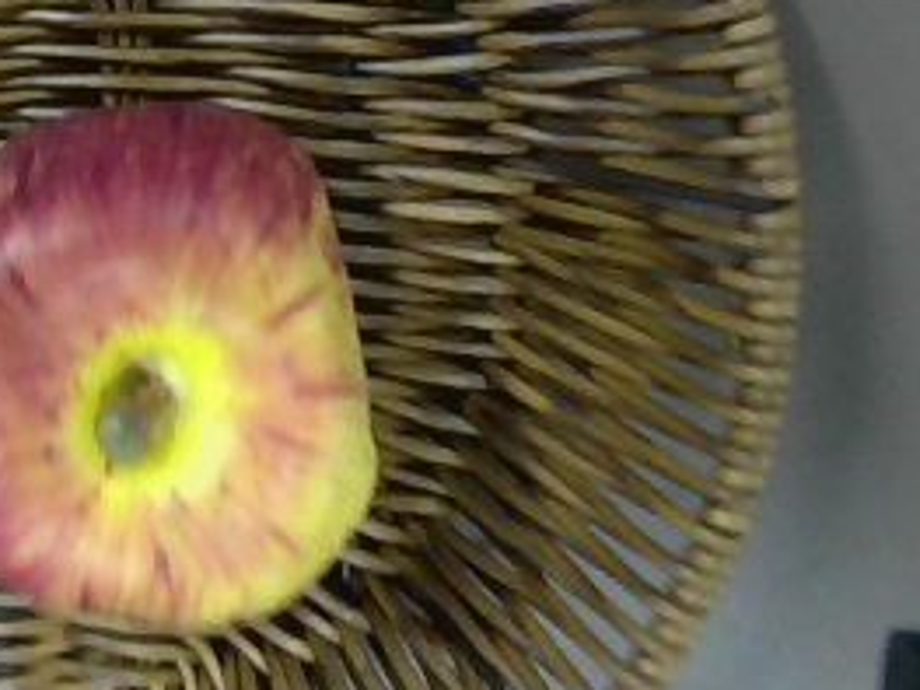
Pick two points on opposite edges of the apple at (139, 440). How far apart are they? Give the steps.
Actual size ≈ 7.3 cm
Endpoints: (100, 108), (161, 627)
Size in pixels = √((161 - 100)² + (627 - 108)²) = 523 px
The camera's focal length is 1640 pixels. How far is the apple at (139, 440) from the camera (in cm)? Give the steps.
Depth = focal length × actual size / size in pixels = 1640 × 7.3 / 523 = 22.9 cm
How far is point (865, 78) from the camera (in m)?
0.28
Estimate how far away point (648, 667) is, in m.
0.25
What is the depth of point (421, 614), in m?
0.29
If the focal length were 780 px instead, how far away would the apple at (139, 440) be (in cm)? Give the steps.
Depth = focal length × actual size / size in pixels = 780 × 7.3 / 523 = 10.9 cm
